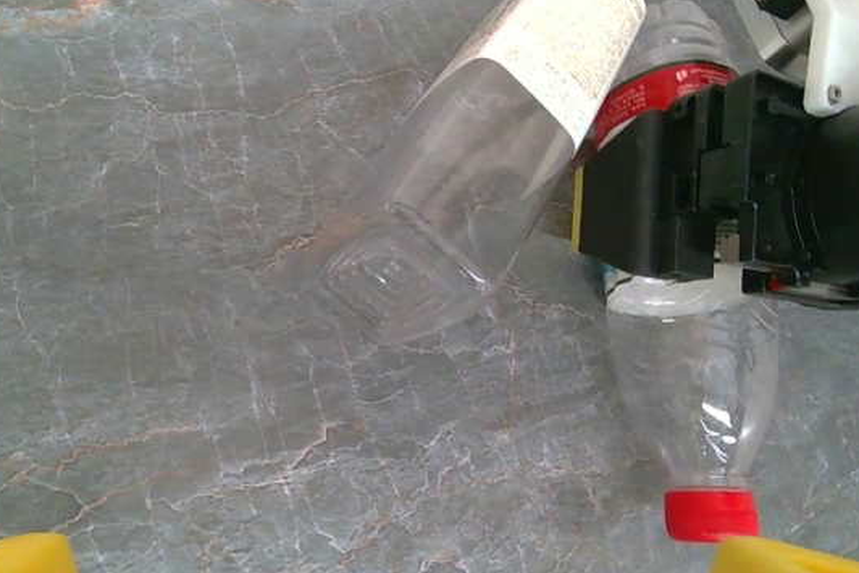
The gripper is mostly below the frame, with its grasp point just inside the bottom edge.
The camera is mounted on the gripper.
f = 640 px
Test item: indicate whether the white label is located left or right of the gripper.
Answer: right
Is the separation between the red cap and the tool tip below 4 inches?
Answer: no
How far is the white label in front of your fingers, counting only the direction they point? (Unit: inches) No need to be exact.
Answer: 6
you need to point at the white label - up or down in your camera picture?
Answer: up
